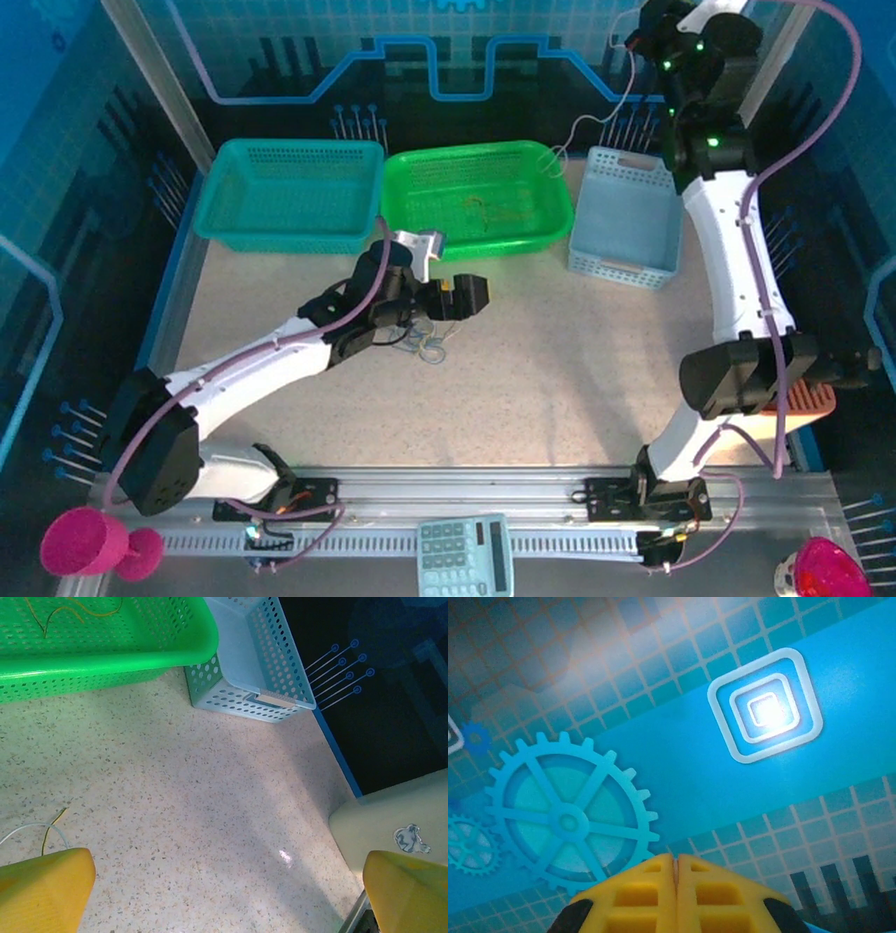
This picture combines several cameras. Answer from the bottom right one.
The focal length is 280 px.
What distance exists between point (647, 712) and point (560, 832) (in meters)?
0.243

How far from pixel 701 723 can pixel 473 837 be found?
43.6 cm

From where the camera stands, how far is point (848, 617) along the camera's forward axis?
0.285 metres

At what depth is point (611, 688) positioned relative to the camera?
0.351m

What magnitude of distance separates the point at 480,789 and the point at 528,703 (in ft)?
0.571

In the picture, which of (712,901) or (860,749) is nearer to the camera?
(712,901)

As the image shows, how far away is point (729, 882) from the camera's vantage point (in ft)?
0.234

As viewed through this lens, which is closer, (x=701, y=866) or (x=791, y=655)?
(x=701, y=866)

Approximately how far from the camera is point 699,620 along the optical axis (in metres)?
0.310

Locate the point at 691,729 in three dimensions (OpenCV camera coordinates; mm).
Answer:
(23, -49, 351)

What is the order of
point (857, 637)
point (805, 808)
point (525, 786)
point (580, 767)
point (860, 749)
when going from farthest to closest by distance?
1. point (525, 786)
2. point (580, 767)
3. point (805, 808)
4. point (860, 749)
5. point (857, 637)

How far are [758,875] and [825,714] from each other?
9.60 inches

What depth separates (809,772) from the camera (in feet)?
1.129

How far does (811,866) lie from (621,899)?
0.395 meters

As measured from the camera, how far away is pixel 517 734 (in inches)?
15.43

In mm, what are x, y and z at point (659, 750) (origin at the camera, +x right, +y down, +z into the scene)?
(-18, -23, 367)

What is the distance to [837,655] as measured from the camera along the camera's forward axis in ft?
0.976

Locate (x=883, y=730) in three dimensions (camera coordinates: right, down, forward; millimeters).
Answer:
(244, -44, 314)

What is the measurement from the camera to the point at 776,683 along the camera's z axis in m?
0.318

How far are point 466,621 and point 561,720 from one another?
0.552 ft

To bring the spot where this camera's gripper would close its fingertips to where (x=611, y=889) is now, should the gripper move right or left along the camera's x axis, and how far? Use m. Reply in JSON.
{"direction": "left", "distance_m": 0.017}

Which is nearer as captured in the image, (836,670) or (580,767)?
(836,670)

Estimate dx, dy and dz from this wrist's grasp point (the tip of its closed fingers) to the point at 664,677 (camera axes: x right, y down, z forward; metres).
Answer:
(-0.012, -0.145, 0.244)

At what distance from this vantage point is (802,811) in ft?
1.187

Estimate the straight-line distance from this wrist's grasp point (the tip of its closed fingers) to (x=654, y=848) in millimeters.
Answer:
338

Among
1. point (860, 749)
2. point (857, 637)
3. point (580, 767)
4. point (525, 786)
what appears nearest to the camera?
point (857, 637)

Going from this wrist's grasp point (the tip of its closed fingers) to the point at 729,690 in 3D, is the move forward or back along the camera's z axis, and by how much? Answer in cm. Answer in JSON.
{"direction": "forward", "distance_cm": 23.6}
